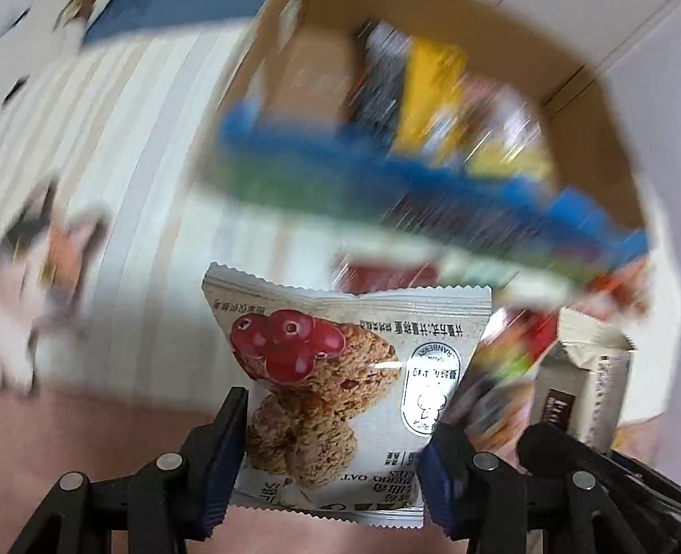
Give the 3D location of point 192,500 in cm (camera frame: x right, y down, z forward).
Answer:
(-3.1, 4.7, 5.8)

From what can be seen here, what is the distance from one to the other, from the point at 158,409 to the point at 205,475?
6.79 inches

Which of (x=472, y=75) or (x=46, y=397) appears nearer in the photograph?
(x=46, y=397)

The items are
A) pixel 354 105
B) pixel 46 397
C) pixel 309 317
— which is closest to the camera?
pixel 309 317

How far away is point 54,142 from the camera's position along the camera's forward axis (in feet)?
0.71

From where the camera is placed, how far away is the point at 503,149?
0.29m

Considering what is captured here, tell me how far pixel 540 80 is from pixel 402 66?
0.20 metres

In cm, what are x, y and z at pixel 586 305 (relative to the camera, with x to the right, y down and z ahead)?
(24.6, 2.4, 28.4)

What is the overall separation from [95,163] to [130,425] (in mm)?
212

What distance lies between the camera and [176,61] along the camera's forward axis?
268 millimetres

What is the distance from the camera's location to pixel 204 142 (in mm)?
253

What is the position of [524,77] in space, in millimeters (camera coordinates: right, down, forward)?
(229, -250, 337)

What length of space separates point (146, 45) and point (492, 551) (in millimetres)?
426

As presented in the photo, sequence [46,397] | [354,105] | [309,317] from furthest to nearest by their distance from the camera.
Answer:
1. [354,105]
2. [46,397]
3. [309,317]

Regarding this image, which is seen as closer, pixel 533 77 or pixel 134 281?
pixel 134 281

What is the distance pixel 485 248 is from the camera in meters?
0.27

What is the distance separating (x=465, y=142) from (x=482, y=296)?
0.24 m

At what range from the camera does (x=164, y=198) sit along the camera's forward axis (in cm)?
23.4

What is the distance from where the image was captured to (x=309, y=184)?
222 millimetres

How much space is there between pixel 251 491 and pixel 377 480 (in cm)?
3.8

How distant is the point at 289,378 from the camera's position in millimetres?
85

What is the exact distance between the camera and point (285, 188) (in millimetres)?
230

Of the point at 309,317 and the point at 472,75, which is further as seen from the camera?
the point at 472,75
